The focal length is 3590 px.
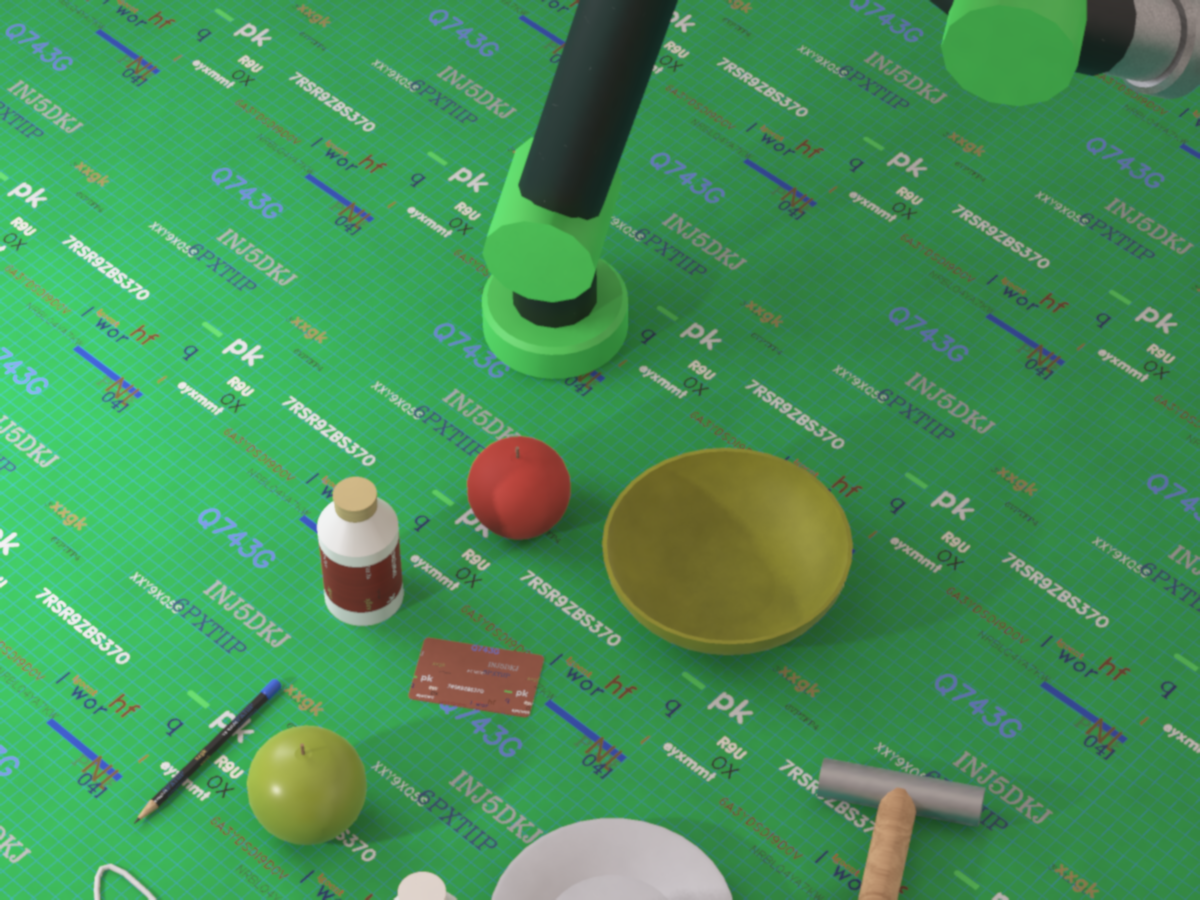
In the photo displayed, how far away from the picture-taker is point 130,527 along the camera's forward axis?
8.489 ft

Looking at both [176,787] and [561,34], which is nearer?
[176,787]

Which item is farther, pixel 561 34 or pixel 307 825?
pixel 561 34

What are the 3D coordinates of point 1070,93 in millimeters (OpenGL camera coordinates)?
(376, 285, -2865)

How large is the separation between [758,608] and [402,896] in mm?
411

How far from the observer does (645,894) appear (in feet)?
7.807

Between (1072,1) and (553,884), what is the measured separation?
67.5 centimetres

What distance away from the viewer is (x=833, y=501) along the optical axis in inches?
99.67

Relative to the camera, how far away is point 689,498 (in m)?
2.574

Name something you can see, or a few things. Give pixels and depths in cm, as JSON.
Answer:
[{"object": "pencil", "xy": [211, 747], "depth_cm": 245.3}, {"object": "card", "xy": [476, 677], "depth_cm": 249.9}]

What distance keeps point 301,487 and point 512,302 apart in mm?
216

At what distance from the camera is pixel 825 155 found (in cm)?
282.3

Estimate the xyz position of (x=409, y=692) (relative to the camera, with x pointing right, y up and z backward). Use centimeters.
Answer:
(-13.2, -16.8, -249.1)

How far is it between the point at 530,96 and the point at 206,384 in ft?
1.264

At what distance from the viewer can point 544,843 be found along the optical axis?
2389mm

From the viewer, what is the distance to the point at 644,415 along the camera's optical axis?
8.701 feet

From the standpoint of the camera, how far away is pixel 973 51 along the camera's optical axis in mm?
2194

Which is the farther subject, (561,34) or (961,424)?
(561,34)
